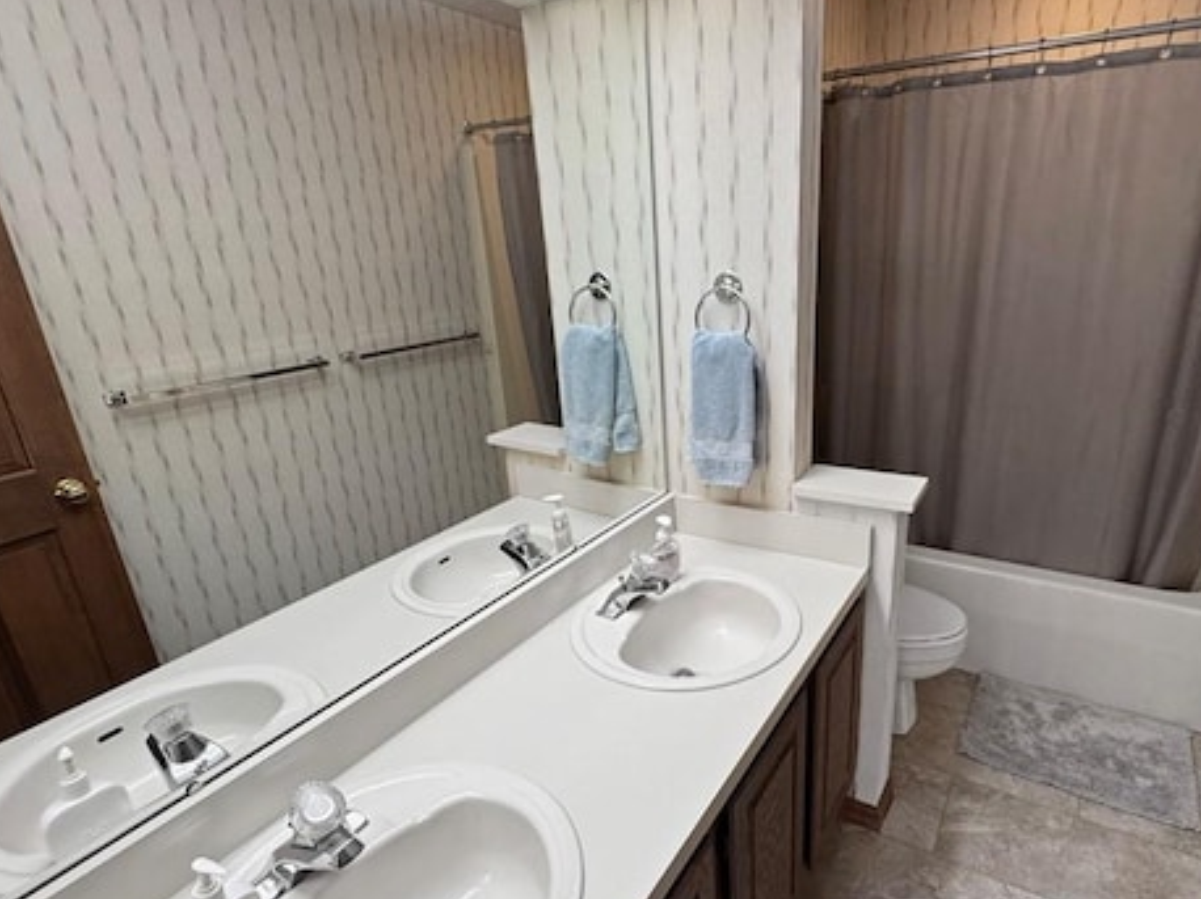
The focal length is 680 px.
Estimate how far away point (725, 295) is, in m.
1.475
